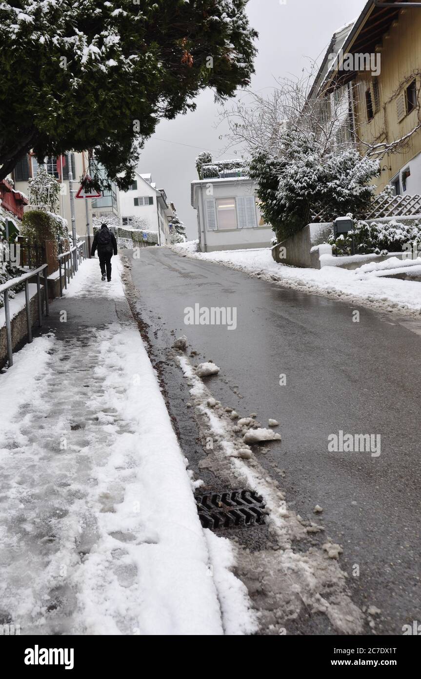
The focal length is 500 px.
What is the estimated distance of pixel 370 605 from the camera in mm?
2166

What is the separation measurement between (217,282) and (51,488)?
1069 centimetres

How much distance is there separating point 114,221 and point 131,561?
1878 inches

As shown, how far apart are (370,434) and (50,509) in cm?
240

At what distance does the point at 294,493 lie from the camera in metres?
3.12

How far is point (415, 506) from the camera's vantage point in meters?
2.86

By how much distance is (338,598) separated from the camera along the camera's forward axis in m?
2.23

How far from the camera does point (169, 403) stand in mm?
4957

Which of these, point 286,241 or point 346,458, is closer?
point 346,458

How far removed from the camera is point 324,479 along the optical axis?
10.7 ft

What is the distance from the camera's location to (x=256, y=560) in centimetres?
253

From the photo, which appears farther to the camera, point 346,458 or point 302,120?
point 302,120

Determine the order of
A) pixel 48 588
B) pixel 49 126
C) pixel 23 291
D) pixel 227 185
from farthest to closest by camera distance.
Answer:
pixel 227 185 → pixel 23 291 → pixel 49 126 → pixel 48 588

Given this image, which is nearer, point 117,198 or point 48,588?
point 48,588

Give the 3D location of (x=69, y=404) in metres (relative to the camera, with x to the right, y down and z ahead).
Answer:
(-1.32, 0.60, 4.64)

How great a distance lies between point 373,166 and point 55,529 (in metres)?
14.0

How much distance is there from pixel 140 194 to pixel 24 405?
5778 cm

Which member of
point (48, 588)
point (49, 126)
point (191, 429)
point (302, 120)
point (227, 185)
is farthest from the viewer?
point (227, 185)

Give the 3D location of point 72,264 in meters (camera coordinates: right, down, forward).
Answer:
(-4.43, -2.42, 15.95)

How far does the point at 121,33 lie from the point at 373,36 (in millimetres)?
15224

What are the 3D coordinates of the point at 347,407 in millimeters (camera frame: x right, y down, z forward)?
(1228, 605, 4449)

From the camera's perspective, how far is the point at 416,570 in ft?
7.73

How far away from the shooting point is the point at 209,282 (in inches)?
537
